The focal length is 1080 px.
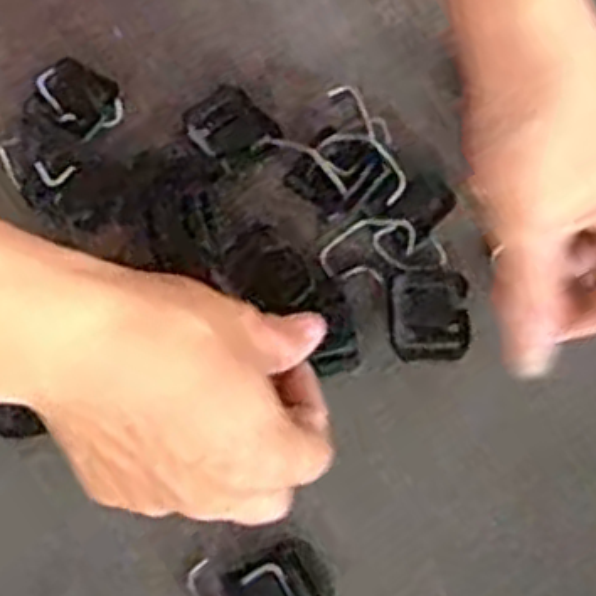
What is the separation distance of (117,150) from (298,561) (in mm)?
168

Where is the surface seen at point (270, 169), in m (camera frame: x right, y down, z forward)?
(-0.011, -0.050, 0.413)

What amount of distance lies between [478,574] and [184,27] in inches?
9.47

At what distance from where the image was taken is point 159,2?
17.12 inches

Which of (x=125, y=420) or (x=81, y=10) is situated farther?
(x=81, y=10)

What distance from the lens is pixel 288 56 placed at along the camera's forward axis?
42.7 centimetres

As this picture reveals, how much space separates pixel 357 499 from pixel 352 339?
58mm

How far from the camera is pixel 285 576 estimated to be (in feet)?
1.303

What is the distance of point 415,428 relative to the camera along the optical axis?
41.0 cm

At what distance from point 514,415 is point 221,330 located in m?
0.139

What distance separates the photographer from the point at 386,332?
409mm

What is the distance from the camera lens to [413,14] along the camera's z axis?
0.422 meters

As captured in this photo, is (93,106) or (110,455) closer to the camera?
(110,455)

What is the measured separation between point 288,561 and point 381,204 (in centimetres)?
13.6

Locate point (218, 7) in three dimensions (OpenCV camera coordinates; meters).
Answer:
(-0.033, -0.119, 0.434)

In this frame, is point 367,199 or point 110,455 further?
point 367,199

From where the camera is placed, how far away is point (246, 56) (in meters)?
0.428

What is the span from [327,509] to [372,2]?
0.198 metres

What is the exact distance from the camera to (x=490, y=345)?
0.410 meters

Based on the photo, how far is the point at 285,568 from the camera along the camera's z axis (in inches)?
15.66

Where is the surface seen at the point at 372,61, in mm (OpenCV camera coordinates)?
(30, -94, 422)
